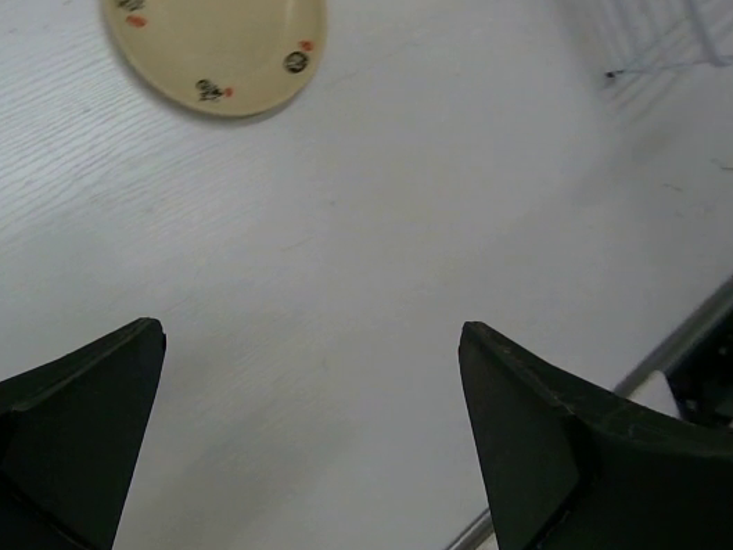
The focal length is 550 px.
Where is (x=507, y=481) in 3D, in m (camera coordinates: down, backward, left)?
(0.042, -0.112, -0.028)

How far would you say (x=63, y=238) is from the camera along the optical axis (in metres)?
0.328

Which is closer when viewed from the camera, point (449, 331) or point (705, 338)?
point (449, 331)

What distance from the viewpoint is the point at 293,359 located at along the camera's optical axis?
40.2cm

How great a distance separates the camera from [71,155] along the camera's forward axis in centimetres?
32.9

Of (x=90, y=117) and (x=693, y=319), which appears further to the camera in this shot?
(x=693, y=319)

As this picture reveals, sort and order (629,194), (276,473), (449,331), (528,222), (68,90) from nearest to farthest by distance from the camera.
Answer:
1. (68,90)
2. (276,473)
3. (449,331)
4. (528,222)
5. (629,194)

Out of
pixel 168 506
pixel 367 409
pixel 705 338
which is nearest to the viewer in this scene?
pixel 168 506

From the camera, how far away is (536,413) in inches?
3.77

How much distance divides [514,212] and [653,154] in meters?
0.195

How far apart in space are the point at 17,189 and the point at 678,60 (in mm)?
631

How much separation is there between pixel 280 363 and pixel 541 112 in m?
0.327

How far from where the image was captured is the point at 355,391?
0.426 meters

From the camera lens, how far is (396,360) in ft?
1.454

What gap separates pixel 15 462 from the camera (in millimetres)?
79

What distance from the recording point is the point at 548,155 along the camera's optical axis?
1.678 ft

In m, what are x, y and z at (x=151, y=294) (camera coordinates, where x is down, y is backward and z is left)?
(0.013, -0.354, 0.144)

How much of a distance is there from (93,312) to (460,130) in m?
0.320

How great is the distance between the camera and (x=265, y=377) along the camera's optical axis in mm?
393

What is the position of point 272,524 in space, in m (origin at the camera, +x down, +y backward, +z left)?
(0.185, -0.399, 0.070)

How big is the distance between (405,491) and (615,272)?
0.301 metres

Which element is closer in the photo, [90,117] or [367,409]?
[90,117]

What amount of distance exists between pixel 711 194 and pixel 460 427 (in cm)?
40.1
